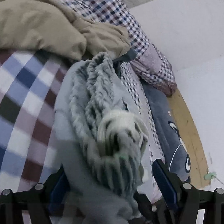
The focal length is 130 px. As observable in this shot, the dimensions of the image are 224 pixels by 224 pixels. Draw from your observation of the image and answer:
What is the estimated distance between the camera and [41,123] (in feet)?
0.416

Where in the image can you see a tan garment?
[19, 27]

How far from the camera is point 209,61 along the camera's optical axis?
4.553 ft

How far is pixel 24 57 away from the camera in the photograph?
12.2 cm

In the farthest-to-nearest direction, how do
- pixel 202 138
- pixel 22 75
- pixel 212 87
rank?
pixel 212 87, pixel 202 138, pixel 22 75

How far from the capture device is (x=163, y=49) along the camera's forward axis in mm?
1347

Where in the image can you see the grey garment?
(94, 129)

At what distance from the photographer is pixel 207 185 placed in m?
0.751

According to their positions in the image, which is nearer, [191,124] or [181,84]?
[191,124]

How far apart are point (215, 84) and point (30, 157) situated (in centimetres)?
183.8

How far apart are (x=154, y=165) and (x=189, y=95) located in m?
1.555

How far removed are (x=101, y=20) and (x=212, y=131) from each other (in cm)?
139.3

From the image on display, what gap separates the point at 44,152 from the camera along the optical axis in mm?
119

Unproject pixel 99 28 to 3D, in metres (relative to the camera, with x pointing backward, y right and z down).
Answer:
(-0.239, -0.028, -0.192)

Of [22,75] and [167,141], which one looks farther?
[167,141]

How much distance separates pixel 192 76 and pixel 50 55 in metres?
1.790

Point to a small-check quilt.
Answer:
[111,13]

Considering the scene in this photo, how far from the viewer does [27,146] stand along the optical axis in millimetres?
104

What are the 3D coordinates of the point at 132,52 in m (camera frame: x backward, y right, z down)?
(-0.413, 0.072, -0.217)

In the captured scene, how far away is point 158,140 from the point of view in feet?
2.920
